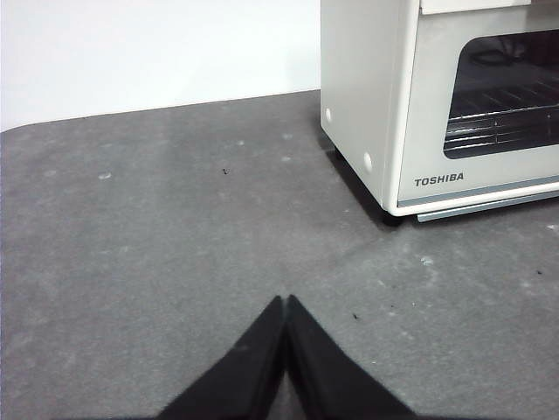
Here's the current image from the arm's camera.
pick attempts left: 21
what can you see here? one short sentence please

there's a toaster oven on a dark grey surface, a plain wall behind it, and dark gripper fingers at the bottom.

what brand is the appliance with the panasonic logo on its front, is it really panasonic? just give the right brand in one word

toshiba

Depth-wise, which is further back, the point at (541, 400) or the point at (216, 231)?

point at (216, 231)

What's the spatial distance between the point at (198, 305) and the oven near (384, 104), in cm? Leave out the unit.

20.3

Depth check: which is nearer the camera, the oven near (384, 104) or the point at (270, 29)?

oven near (384, 104)

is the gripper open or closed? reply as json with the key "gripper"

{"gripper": "closed"}

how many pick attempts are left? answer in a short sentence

there are 21 pick attempts left.

